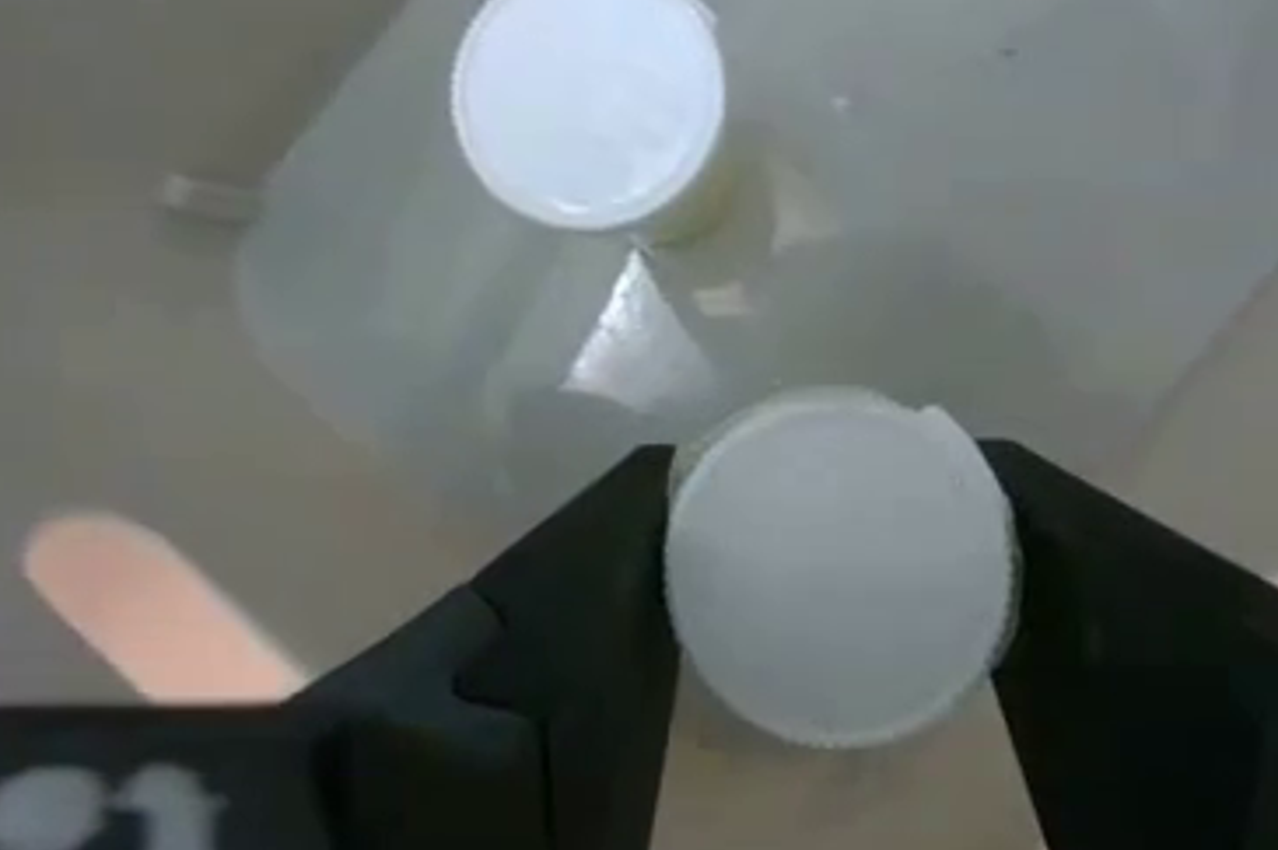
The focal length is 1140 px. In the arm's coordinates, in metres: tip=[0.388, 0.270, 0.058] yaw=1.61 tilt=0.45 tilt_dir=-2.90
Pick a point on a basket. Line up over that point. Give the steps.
Basket: at (29, 117)
Going straight down, the gripper lands at: (838, 496)
Gap right in the image ≈ -0.088 m
Gap up in the image ≈ 0.039 m
Image right, in the arm's axes = (cos(yaw), sin(yaw)) = (cos(1.61), sin(1.61)) = (-0.039, 0.999)
Image up, in the arm's axes = (-sin(yaw), cos(yaw)) = (-0.999, -0.039)
Move = gap right * image right + gap up * image up = -0.088 * (-0.039, 0.999) + 0.039 * (-0.999, -0.039) = (-0.036, -0.089) m
New position = tip + move = (0.388, 0.270) + (-0.036, -0.089) = (0.352, 0.181) m
Distance to move = sqrt((-0.036)^2 + (-0.089)^2) = 0.096 m
Lined up before the move (within 0.02 m)? 0.096 >= 0.02, so no
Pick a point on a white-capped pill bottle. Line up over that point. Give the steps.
White-capped pill bottle: at (838, 564)
Going straight down, the gripper lands at: (838, 496)
Gap right in the image ≈ 0.000 m
Gap up in the image ≈ -0.003 m
Image right, in the arm's axes = (cos(yaw), sin(yaw)) = (cos(1.61), sin(1.61)) = (-0.039, 0.999)
Image up, in the arm's axes = (-sin(yaw), cos(yaw)) = (-0.999, -0.039)
Move = gap right * image right + gap up * image up = 0.000 * (-0.039, 0.999) + (-0.003) * (-0.999, -0.039) = (0.003, 0.000) m
New position = tip + move = (0.388, 0.270) + (0.003, 0.000) = (0.391, 0.270) m
Distance to move = sqrt(0.003^2 + 0.000^2) = 0.003 m
Lined up before the move (within 0.02 m)? 0.003 < 0.02, so yes
